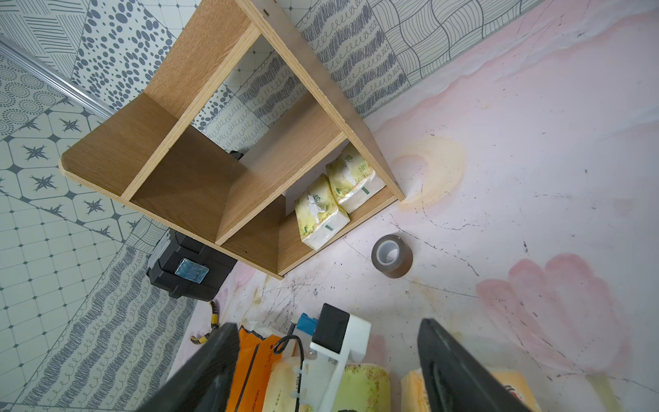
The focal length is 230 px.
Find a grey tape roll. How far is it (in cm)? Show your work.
Position in the image: (392, 259)
Edges: (378, 270), (405, 243)
Span in the image = √((405 − 378)² + (270 − 243)²) = 38 px
Physical span ≈ 5.3 cm
Distance = focal length × physical span ÷ span in the image = 230 × 5.3 ÷ 38 = 32.1 cm
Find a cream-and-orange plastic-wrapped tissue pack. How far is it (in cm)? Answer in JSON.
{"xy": [355, 182], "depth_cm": 41.6}
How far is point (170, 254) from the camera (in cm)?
60.2
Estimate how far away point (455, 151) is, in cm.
39.1
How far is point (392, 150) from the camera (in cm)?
49.9
